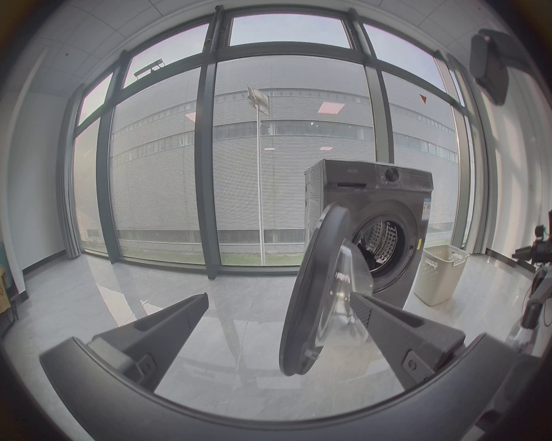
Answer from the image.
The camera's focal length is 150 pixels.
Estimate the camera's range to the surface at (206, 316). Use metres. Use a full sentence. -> The distance from the camera to the surface at (206, 316) is 0.771 m.
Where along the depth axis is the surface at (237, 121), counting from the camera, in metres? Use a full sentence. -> The distance between the lens and the surface at (237, 121) is 1.061 m.
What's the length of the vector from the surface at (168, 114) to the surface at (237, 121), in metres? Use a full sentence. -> The direct distance between the surface at (168, 114) and the surface at (237, 121) works out to 0.709 m.
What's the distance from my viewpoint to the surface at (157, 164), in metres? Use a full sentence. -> The distance from the camera to the surface at (157, 164) is 1.115 m.
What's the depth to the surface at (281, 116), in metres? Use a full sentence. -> The estimated depth of the surface at (281, 116) from the camera is 1.044 m.
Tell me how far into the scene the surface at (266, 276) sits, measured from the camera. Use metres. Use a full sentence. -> From the lens, the surface at (266, 276) is about 1.242 m away.
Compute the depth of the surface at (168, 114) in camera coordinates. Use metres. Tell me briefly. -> The camera depth at the surface at (168, 114) is 1.014 m.
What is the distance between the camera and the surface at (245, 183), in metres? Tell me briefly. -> The surface at (245, 183) is at a depth of 1.174 m.
